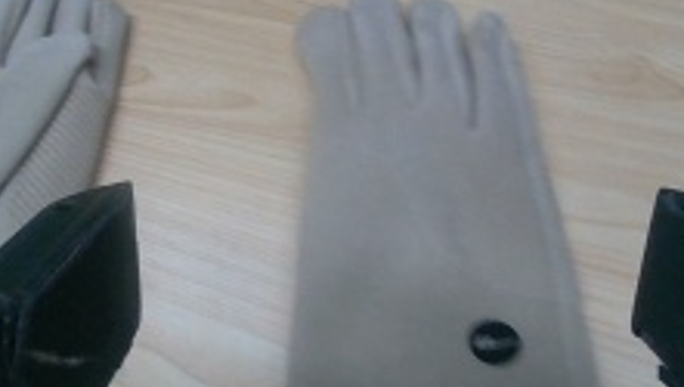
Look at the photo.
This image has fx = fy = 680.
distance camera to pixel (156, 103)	27.8 centimeters
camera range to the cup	no cup visible
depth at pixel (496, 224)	22.4 centimeters
